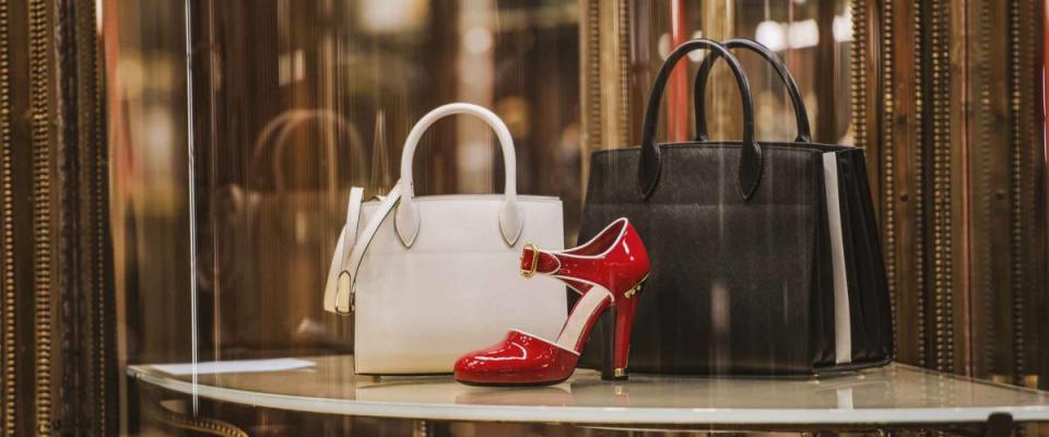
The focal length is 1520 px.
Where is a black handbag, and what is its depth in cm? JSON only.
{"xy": [744, 243], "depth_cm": 161.6}
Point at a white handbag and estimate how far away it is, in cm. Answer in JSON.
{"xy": [443, 267], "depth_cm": 164.1}
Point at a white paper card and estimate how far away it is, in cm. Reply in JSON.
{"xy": [235, 366], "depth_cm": 185.9}
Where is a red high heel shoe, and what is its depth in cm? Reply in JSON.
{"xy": [598, 293], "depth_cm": 160.3}
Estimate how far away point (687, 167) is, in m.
1.65
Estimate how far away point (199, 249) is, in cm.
190.8
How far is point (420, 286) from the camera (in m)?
1.64
